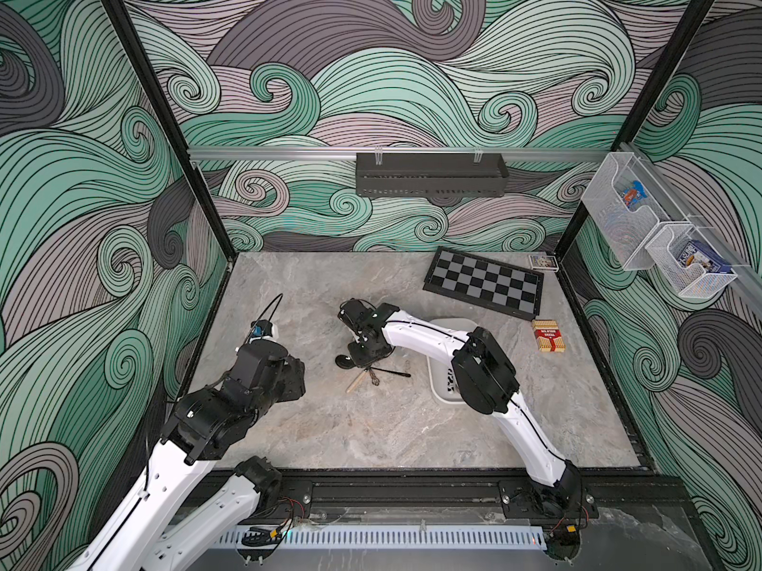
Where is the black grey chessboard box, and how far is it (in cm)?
(464, 276), 112.0 cm
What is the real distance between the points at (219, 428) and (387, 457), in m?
0.494
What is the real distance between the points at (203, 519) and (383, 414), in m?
0.438
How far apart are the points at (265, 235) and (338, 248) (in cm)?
25.8
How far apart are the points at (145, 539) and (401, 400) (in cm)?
59.6
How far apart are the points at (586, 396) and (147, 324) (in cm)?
112.1
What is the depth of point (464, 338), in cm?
60.8
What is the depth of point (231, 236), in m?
1.225
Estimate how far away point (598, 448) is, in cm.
82.1
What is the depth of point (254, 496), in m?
0.617
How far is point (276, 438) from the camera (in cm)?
83.6
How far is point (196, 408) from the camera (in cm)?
44.4
